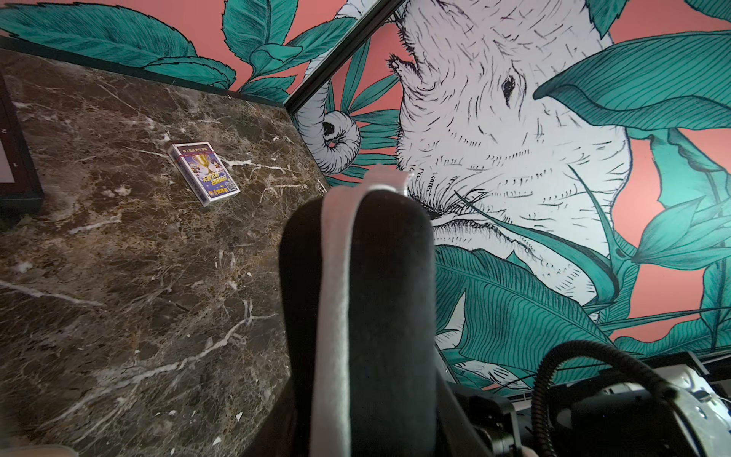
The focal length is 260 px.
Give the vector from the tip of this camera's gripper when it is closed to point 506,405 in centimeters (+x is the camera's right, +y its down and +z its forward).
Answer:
(10.5, 7.1, 8.6)

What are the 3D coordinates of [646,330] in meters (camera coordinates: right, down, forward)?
(0.662, 0.235, 0.588)

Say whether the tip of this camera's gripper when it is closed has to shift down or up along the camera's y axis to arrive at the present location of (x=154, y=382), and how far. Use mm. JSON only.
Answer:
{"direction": "down", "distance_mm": 96}

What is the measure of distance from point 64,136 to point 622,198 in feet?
3.05

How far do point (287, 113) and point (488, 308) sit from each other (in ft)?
2.46

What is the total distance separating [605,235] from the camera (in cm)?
57.5

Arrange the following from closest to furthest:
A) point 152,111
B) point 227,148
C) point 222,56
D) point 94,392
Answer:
point 94,392, point 152,111, point 227,148, point 222,56

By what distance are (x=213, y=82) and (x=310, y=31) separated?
0.793ft

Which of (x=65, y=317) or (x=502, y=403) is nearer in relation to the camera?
(x=502, y=403)

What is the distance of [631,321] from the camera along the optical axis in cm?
59.4

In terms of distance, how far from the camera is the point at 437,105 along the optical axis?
64.5 cm

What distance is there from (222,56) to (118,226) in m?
0.38

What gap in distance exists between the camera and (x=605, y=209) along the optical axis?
0.56m

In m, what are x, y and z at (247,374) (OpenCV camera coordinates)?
(-0.139, 0.178, 0.319)

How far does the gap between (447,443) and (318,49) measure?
76.1cm

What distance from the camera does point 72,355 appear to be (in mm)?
216

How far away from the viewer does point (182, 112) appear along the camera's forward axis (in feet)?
1.39

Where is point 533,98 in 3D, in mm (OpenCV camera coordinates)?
(388, -258, 569)

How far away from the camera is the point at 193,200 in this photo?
0.37 metres

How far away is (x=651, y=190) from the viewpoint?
52.8cm

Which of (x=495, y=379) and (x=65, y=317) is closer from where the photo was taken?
(x=65, y=317)

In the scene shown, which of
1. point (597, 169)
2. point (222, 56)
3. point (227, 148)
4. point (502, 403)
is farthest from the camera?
point (597, 169)

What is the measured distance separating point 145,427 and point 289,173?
0.46 m

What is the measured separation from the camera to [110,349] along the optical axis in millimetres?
235

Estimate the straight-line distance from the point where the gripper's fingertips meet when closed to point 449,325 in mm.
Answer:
754

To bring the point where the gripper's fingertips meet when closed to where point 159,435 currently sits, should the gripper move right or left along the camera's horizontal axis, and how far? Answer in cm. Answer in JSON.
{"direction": "left", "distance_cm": 18.3}

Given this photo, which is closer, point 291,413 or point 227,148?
point 291,413
